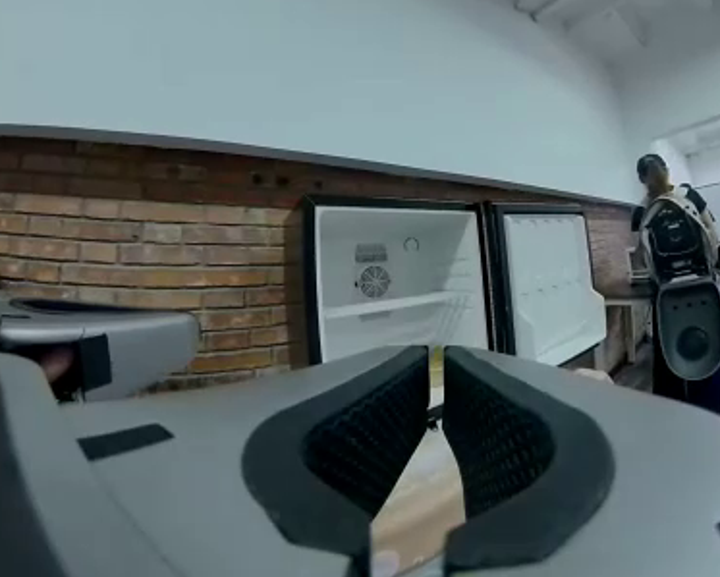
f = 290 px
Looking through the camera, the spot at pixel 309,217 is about 0.52 m away.
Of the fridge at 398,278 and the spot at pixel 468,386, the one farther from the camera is the fridge at 398,278.
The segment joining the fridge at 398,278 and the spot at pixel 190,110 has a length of 0.74 m.
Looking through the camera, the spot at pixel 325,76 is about 0.79 m away.
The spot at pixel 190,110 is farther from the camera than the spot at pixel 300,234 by 0.12 m.
